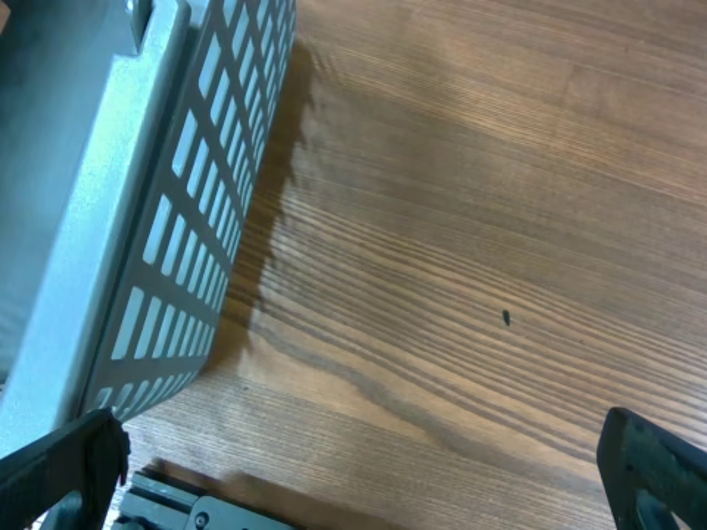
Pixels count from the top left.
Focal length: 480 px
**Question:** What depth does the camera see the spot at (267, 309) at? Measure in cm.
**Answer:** Around 39.0cm

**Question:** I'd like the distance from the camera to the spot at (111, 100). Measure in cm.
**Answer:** Around 11.4cm

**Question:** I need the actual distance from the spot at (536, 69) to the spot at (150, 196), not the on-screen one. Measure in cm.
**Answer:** Around 43.1cm

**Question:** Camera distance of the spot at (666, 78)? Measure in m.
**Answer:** Around 0.449m

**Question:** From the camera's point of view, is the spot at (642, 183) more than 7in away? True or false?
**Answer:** True

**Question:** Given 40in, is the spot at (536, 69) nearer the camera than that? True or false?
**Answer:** True

